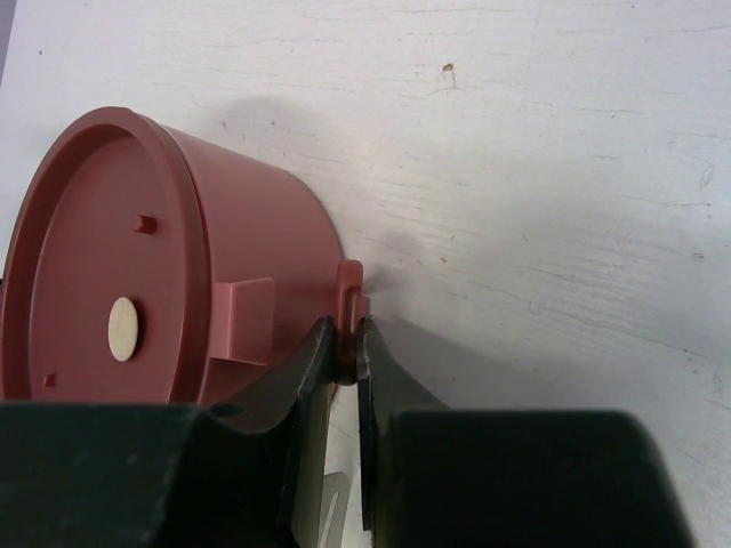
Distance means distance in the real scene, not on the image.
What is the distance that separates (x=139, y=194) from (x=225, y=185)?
31 mm

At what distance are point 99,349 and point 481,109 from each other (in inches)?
6.04

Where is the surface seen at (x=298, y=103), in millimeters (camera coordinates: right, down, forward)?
(-30, -79, 199)

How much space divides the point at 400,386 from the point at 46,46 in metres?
0.459

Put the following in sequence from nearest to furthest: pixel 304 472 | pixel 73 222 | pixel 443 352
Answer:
1. pixel 304 472
2. pixel 443 352
3. pixel 73 222

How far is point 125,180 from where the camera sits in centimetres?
15.0

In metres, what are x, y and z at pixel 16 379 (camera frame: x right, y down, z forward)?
(-0.148, 0.042, 0.187)

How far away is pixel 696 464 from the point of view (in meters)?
0.109

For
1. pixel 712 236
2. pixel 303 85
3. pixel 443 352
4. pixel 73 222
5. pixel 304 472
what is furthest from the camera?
pixel 303 85

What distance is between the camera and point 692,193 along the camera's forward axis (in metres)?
0.114

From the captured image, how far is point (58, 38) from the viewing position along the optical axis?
0.365m

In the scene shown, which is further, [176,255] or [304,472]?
[176,255]

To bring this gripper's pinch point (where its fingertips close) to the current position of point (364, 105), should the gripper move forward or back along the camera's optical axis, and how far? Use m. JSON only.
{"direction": "forward", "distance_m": 0.028}

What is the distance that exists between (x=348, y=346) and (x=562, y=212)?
0.075 meters

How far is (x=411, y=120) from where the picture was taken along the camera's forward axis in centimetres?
16.5

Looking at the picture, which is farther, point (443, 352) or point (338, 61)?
point (338, 61)

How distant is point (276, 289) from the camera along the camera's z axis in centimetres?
13.5

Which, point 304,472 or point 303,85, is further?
point 303,85

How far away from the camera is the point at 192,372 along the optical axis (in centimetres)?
11.7

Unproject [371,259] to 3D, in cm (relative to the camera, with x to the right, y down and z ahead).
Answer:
(0.2, -0.8, 16.9)

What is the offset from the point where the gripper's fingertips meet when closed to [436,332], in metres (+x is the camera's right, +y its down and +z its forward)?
(0.030, 0.001, 0.002)

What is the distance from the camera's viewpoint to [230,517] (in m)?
0.050

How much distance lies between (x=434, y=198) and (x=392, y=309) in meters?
0.042

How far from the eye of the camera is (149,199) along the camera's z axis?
13.9 centimetres

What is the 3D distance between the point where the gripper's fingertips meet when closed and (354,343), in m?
0.012

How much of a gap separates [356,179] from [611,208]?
0.091 meters

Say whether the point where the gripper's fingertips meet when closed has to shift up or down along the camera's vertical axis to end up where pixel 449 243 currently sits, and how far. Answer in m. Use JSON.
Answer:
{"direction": "up", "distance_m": 0.029}
